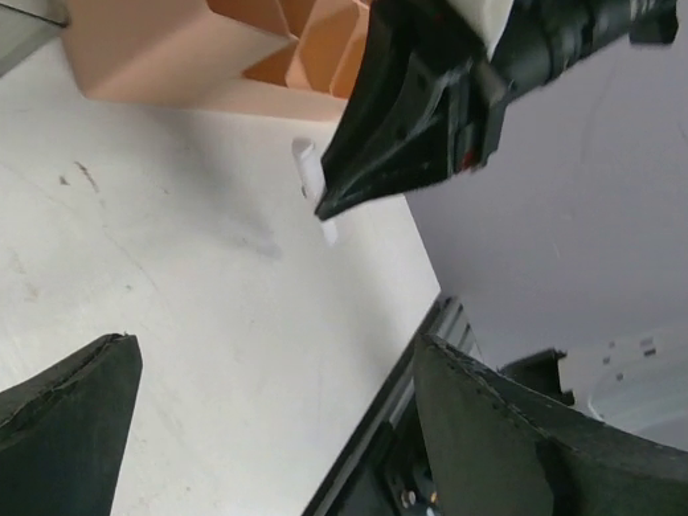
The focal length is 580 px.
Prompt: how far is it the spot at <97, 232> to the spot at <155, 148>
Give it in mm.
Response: 79 mm.

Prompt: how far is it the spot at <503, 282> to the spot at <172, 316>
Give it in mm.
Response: 580 mm.

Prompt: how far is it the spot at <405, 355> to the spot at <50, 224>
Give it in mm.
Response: 401 mm.

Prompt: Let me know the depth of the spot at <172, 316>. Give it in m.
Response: 0.303 m.

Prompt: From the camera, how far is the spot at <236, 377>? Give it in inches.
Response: 13.2 in.

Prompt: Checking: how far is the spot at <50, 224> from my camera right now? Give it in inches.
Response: 9.8 in.

